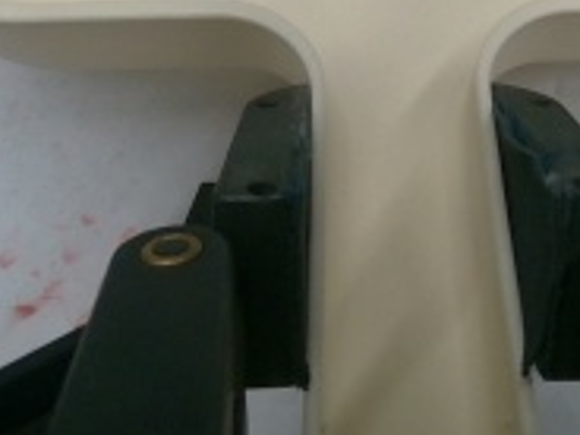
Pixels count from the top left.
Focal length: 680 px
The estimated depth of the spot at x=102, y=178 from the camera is 14.6 cm.
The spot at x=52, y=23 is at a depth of 9.9 cm.
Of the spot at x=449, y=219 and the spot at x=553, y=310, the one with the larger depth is the spot at x=449, y=219.
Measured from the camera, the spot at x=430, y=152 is 10.7 cm away.
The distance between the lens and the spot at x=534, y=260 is 7.9 cm.
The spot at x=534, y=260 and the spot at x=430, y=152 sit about 3.3 cm from each other.
